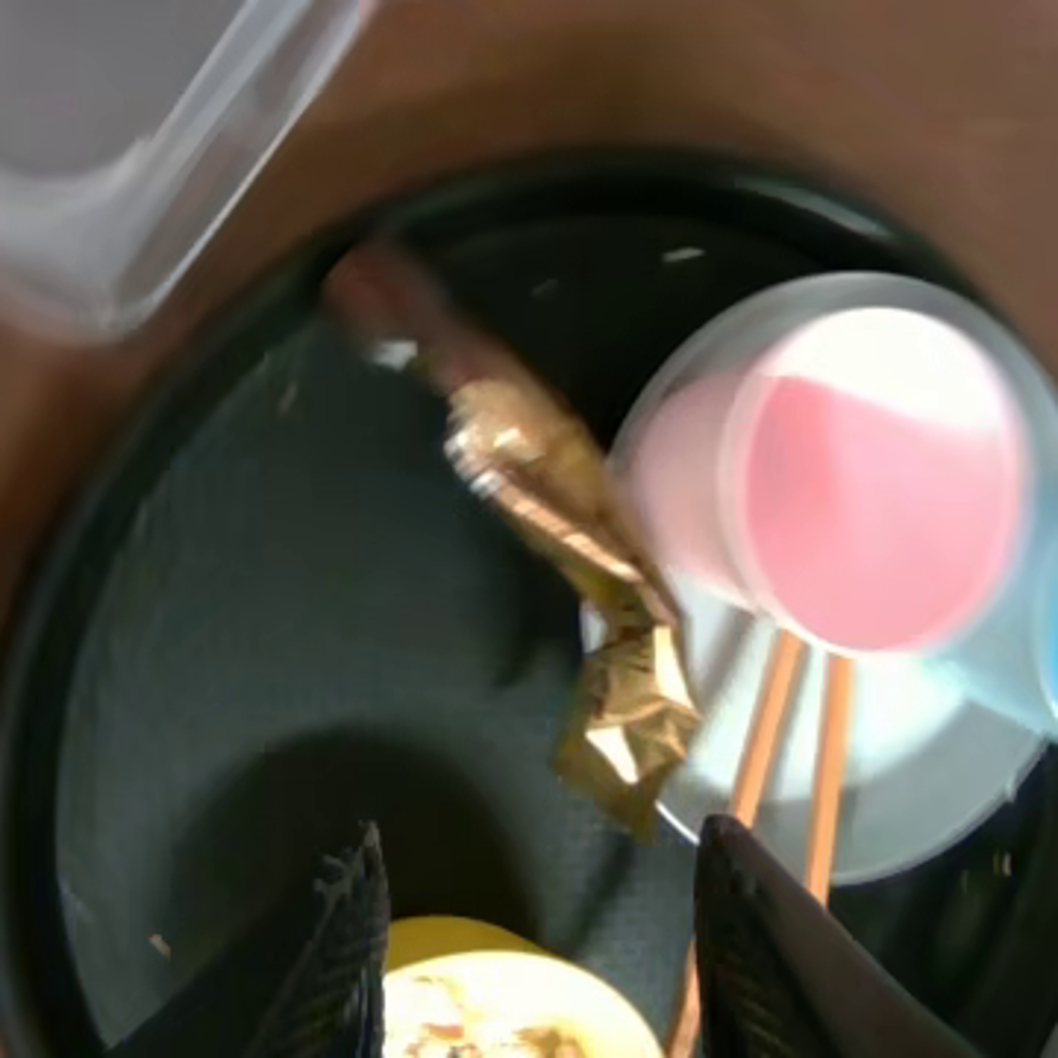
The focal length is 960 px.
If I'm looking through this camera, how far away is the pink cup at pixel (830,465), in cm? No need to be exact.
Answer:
24 cm.
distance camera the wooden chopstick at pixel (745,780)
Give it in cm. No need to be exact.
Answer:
28 cm.
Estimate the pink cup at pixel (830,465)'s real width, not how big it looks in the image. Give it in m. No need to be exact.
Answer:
0.09 m.
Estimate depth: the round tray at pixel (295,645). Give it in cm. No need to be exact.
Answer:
25 cm.
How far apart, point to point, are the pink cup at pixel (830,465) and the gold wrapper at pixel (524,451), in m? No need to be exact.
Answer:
0.08 m.
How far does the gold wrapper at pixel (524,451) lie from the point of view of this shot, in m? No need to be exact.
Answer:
0.23 m.
